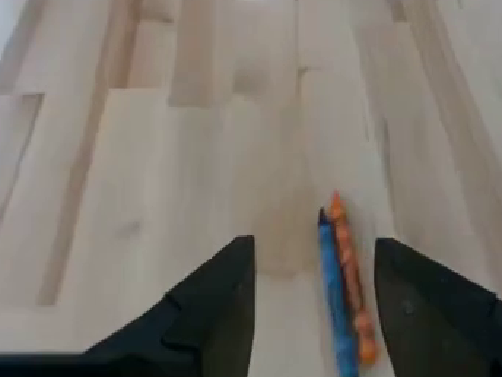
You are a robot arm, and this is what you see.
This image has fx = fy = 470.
**Question:** Which vertical rule-of-thirds line is the blue crayon @ [346, 354] farther from: right or left?
1: right 2: left
**Answer:** 2

**Question:** In normalised coordinates running from -1 at the right edge to +1 at the left edge, is the orange crayon @ [362, 323]'s horizontal coordinate negative or positive?
1: positive 2: negative
**Answer:** 2

